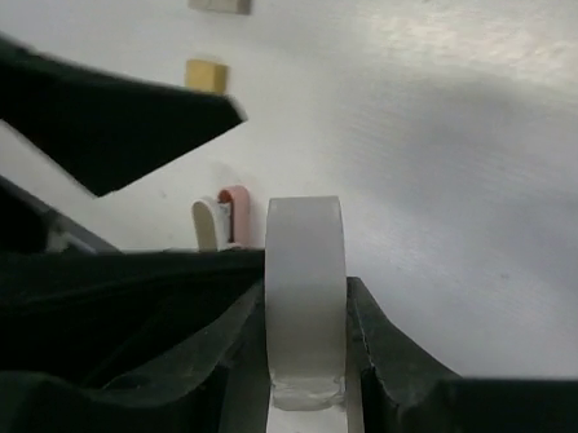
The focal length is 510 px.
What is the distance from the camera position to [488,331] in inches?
11.63

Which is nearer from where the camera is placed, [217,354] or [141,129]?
[217,354]

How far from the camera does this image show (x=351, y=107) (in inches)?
12.97

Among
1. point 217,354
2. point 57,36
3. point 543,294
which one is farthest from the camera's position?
point 57,36

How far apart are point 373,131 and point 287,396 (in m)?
0.21

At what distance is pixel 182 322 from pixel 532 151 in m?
0.21

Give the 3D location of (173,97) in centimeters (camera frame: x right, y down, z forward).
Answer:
(-4.5, -4.7, 20.5)

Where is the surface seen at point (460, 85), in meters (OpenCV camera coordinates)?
(0.097, -0.074, 0.280)

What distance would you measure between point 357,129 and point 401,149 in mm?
34

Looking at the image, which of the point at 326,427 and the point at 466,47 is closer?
the point at 466,47

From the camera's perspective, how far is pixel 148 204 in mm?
489

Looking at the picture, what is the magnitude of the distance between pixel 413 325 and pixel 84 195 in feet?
1.27

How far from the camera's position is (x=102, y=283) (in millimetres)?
132

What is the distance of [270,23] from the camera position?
35.9cm

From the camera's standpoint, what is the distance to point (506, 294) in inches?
11.18

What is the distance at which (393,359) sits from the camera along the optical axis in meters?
0.08

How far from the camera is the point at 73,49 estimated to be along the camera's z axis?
521 millimetres

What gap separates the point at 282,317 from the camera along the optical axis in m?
0.13

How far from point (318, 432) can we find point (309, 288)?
30.8cm

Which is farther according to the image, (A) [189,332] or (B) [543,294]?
(B) [543,294]

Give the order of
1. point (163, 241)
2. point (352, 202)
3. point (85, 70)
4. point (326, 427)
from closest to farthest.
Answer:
point (85, 70), point (352, 202), point (326, 427), point (163, 241)

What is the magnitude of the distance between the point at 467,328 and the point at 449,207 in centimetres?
7.6

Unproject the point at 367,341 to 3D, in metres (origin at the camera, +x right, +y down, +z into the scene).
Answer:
(0.015, 0.023, 0.093)
